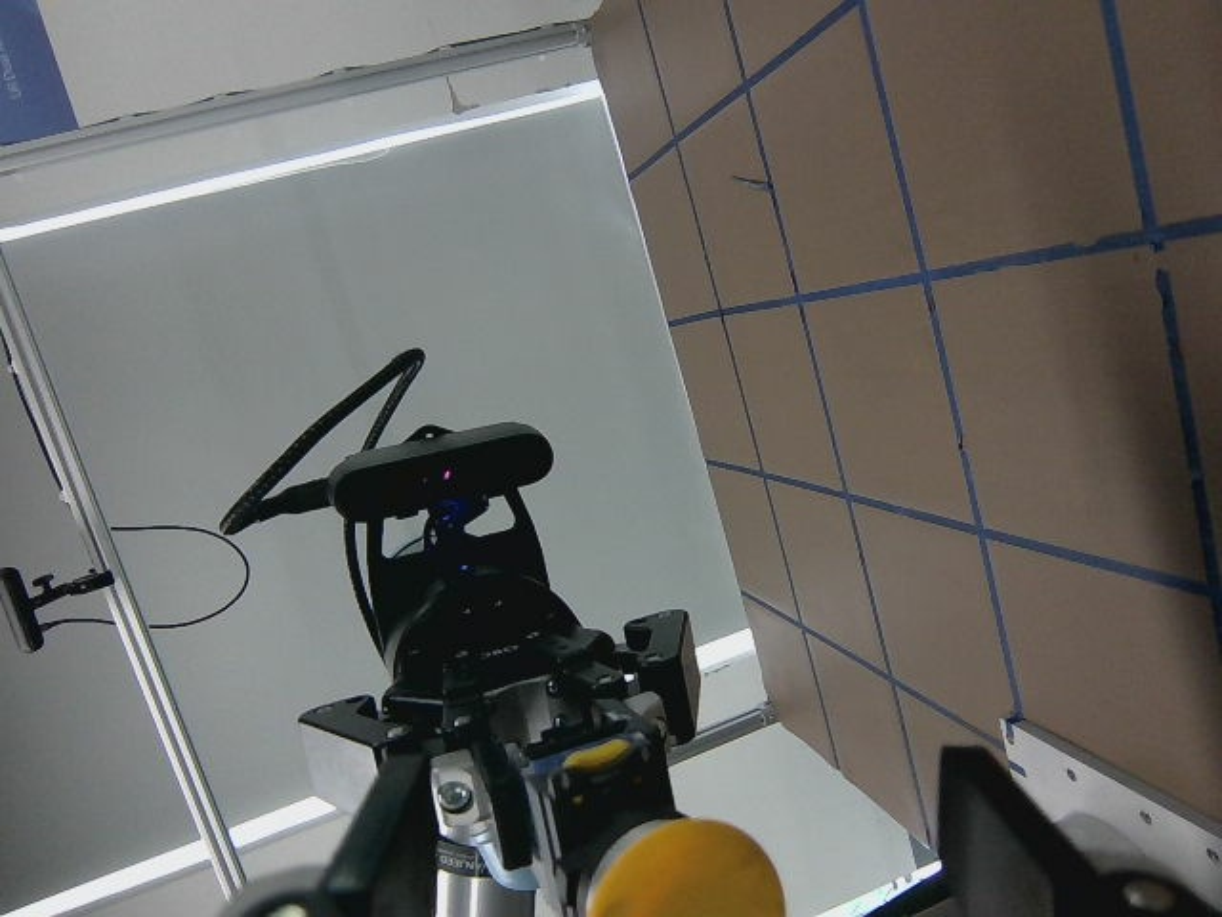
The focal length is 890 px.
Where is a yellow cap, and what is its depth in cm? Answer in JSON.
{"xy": [694, 868], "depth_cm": 15.3}
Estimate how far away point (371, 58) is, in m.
2.289
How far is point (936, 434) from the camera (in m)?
0.824
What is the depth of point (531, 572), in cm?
34.4
